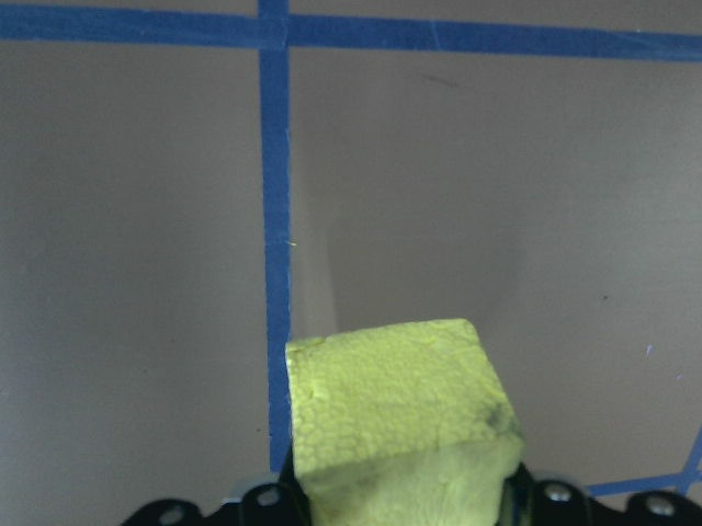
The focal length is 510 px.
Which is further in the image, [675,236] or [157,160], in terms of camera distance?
[675,236]

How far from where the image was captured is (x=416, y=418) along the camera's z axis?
12.3cm

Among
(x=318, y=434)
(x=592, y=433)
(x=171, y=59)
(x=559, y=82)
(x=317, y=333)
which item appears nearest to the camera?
(x=318, y=434)

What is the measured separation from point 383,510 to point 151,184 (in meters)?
0.135

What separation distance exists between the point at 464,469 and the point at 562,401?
17.2cm

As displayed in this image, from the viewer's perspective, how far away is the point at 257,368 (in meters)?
0.225

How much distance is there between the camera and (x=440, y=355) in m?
0.143

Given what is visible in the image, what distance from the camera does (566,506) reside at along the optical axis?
0.106m

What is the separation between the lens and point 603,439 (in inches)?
11.27

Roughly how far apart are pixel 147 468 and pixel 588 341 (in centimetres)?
22.2

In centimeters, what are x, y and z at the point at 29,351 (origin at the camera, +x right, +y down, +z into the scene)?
(-13.2, 3.7, 20.3)

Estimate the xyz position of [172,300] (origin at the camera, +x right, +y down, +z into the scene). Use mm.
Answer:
(-75, 17, 205)

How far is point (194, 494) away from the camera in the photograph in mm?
248

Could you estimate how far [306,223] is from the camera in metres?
0.202

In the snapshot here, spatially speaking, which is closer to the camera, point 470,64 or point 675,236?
point 470,64

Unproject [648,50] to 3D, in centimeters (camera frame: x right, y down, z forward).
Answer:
(11.5, -8.2, 19.9)

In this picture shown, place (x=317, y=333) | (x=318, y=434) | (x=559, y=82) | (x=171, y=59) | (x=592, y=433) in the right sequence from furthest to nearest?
(x=592, y=433)
(x=317, y=333)
(x=559, y=82)
(x=171, y=59)
(x=318, y=434)

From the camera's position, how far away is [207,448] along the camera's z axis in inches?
9.39

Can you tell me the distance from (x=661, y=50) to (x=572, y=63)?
39mm

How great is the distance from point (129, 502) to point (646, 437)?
281mm

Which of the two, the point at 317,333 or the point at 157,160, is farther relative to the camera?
the point at 317,333

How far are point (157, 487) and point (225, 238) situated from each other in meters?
0.133

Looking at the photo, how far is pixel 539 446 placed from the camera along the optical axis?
279 millimetres
